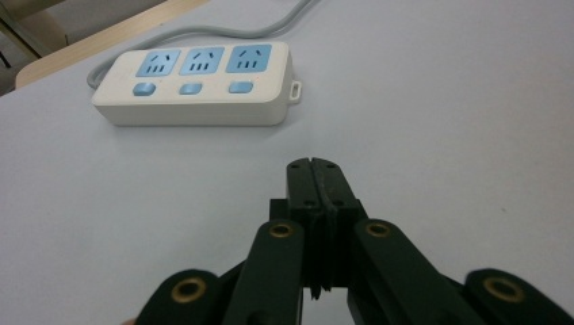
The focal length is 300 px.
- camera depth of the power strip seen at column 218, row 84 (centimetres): 23
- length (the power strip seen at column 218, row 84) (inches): 7
